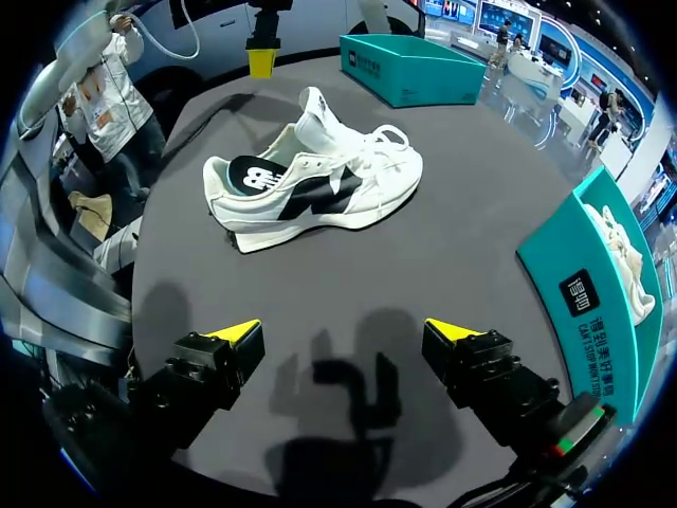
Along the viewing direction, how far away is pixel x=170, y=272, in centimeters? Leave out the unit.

27.2

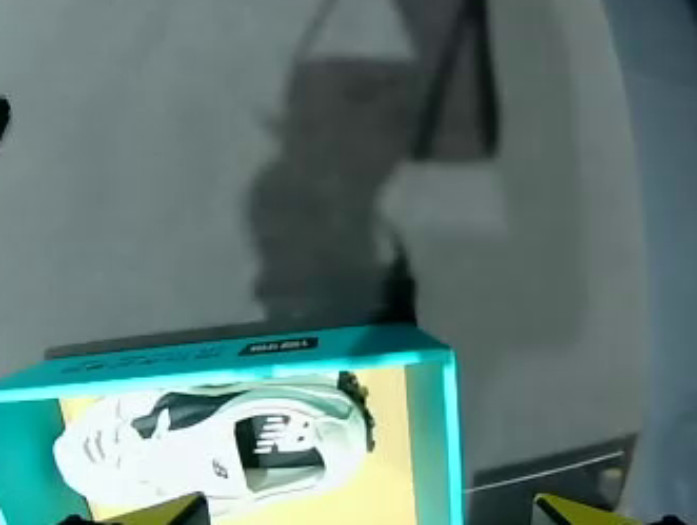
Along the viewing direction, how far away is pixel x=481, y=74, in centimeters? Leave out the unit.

40.2

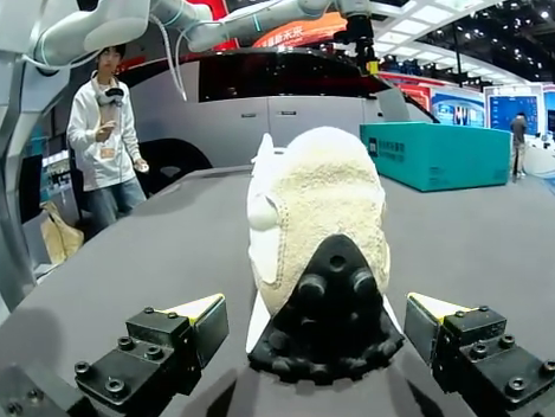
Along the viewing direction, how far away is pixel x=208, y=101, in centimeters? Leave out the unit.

243.2

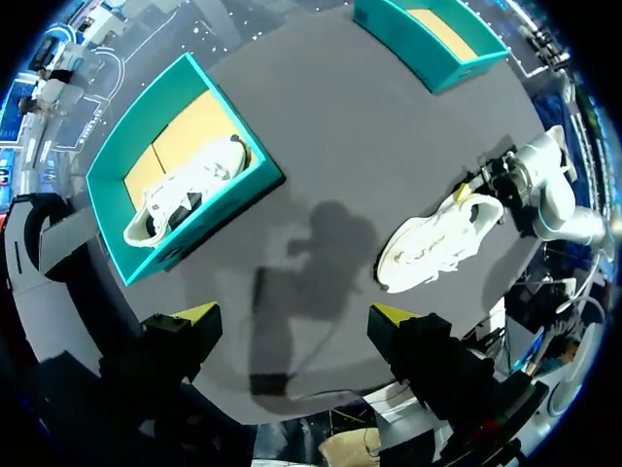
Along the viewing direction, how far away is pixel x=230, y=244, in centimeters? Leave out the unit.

40.4

